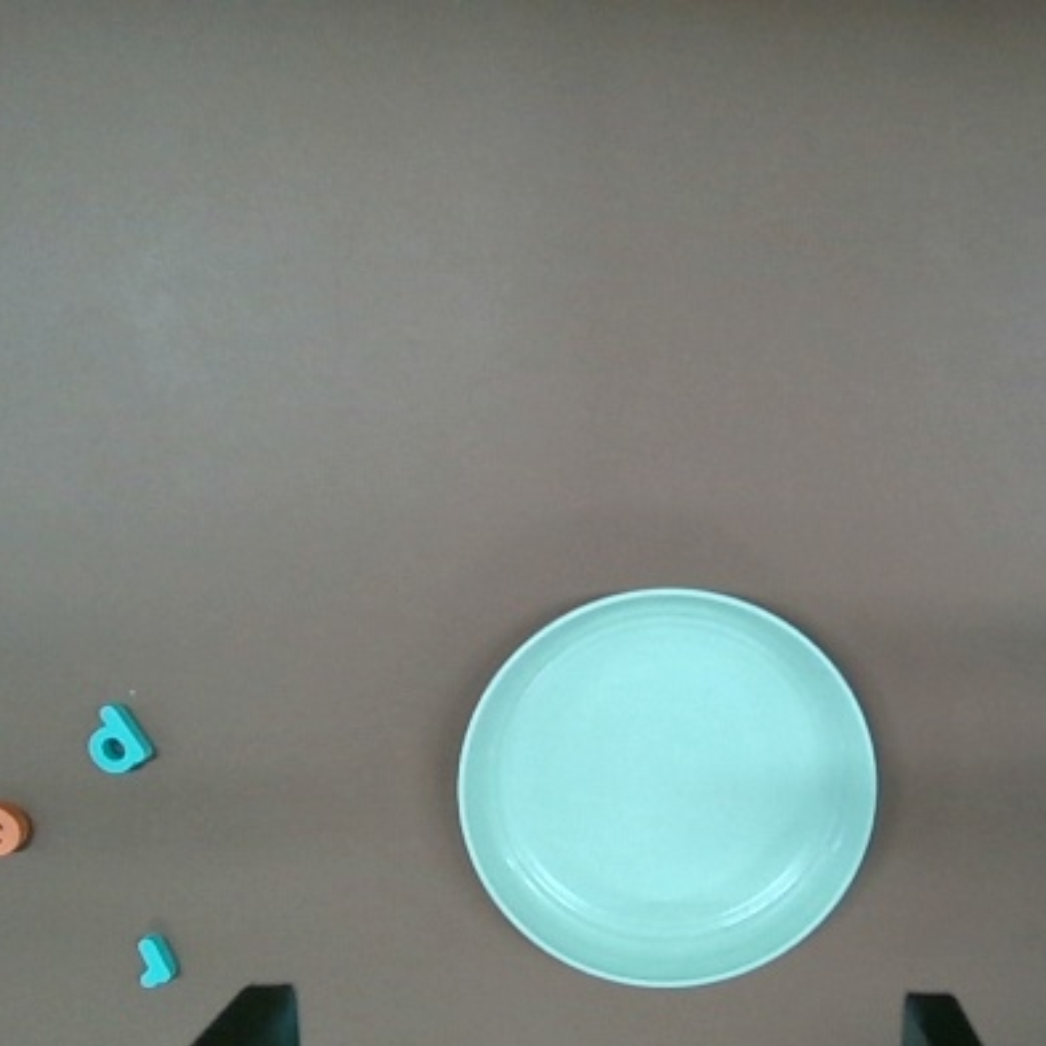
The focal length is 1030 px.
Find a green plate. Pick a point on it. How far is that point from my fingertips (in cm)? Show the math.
Where the fingertips would meet: pixel (610, 1015), depth ≈ 16.4 cm
Green plate: pixel (667, 771), depth ≈ 50.7 cm
Ahead = object depth - fingertip depth = 50.7 - 16.4 = 34.3 cm
Right of the fingertips ≈ 0.6 cm
Down from the fingertips ≈ 0.4 cm
Distance = sqrt(ahead^2 + right^2 + down^2) = sqrt(34.3^2 + 0.6^2 + 0.4^2) = 34.3 cm
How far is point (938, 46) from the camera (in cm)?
45.1
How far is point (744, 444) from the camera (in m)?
0.482
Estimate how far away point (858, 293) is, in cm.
47.0
